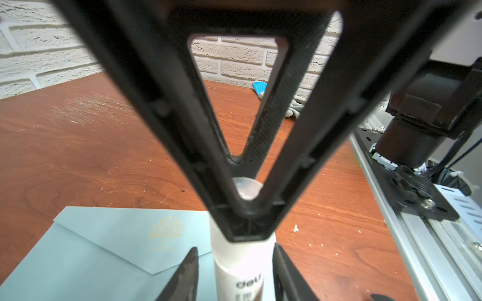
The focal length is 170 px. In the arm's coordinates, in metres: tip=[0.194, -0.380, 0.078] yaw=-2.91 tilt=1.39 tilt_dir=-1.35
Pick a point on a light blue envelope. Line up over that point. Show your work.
Light blue envelope: pixel (106, 254)
Spot straight below the gripper: (231, 299)
Error right in the image ≈ -0.112 m
Error up in the image ≈ 0.029 m
Image right, in the arm's axes = (cos(yaw), sin(yaw)) = (cos(-2.91), sin(-2.91)) = (-0.973, -0.230)
Image up, in the arm's axes = (-sin(yaw), cos(yaw)) = (0.230, -0.973)
Move = error right * image right + error up * image up = -0.112 * (-0.973, -0.230) + 0.029 * (0.230, -0.973) = (0.116, -0.002) m
Goal = tip + move = (0.194, -0.380) + (0.116, -0.002) = (0.310, -0.382) m
Distance to move = sqrt(0.116^2 + (-0.002)^2) = 0.116 m
Lined up before moving (within 0.02 m)? 0.116 >= 0.02, so no
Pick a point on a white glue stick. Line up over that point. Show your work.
White glue stick: pixel (243, 283)
Spot straight below the gripper: (231, 299)
Error right in the image ≈ 0.003 m
Error up in the image ≈ -0.019 m, after correcting for the viewing angle (in raw pixels, the point is above the landing spot)
Image right, in the arm's axes = (cos(yaw), sin(yaw)) = (cos(-2.91), sin(-2.91)) = (-0.973, -0.230)
Image up, in the arm's axes = (-sin(yaw), cos(yaw)) = (0.230, -0.973)
Move = error right * image right + error up * image up = 0.003 * (-0.973, -0.230) + (-0.019) * (0.230, -0.973) = (-0.007, 0.018) m
Goal = tip + move = (0.194, -0.380) + (-0.007, 0.018) = (0.187, -0.362) m
Distance to move = sqrt((-0.007)^2 + 0.018^2) = 0.019 m
Lined up before moving (within 0.02 m)? 0.019 < 0.02, so yes
